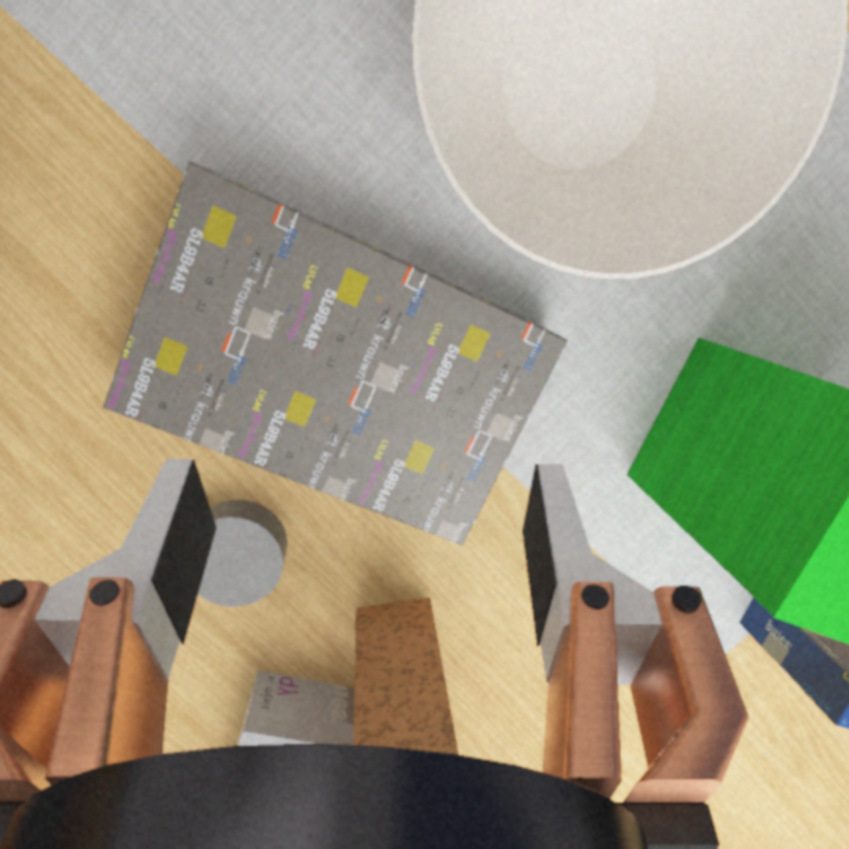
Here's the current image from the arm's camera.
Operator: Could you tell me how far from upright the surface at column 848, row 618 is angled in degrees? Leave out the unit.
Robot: 90
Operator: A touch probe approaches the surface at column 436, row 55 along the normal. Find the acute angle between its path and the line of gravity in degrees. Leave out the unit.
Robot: 58
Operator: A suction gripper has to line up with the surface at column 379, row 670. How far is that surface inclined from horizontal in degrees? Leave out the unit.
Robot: 90
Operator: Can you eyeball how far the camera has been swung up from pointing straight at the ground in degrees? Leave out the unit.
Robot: 18
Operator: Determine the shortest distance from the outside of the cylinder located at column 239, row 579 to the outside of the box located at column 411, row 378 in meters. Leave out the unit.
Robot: 0.032
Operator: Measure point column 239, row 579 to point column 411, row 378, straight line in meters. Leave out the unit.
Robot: 0.130
